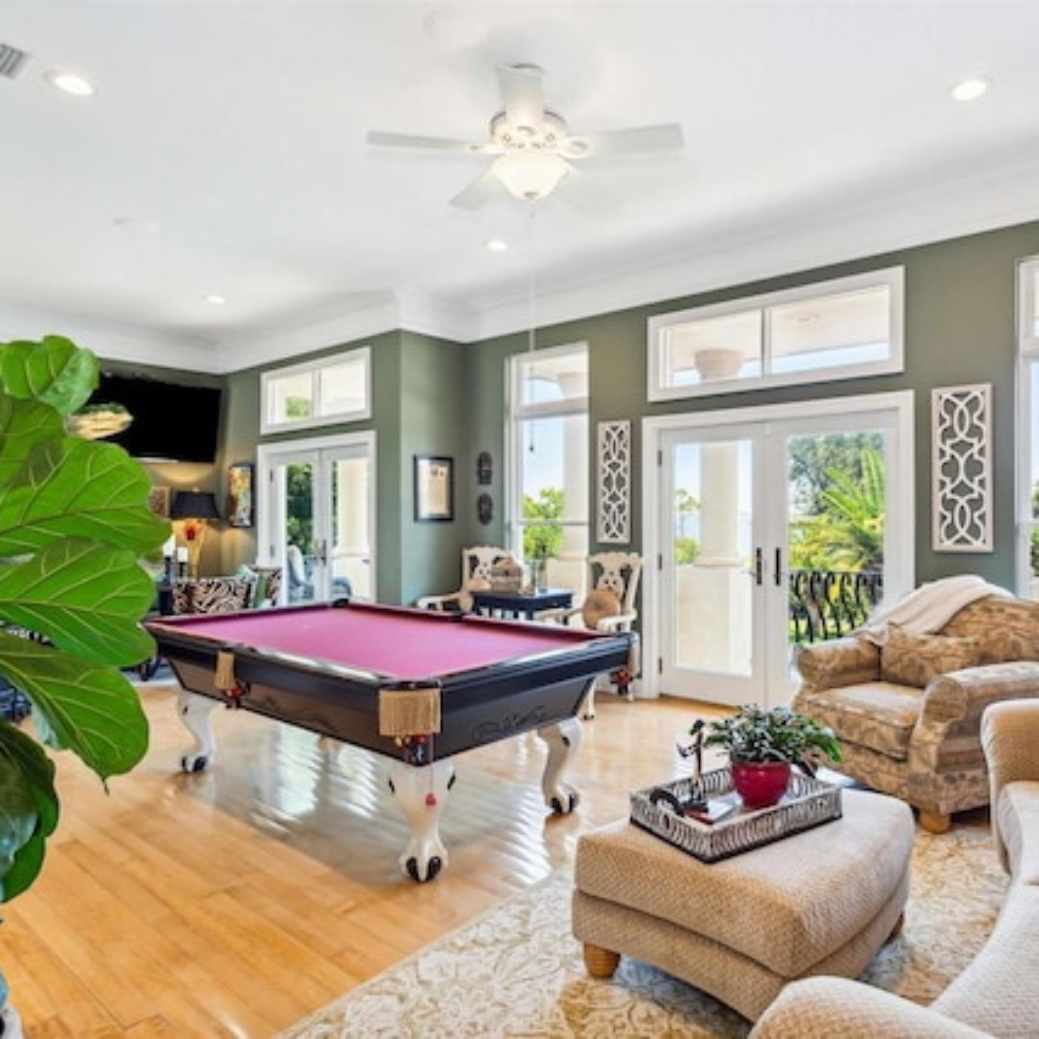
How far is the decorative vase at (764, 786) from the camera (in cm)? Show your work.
Endpoints: (730, 774), (792, 774)
True size ≈ 16.6 cm
Size in pixels = 792 - 730 = 62 px
Focal length ≈ 770 px
Distance = focal length × true size / size in pixels = 770 × 16.6 / 62 = 206.2 cm
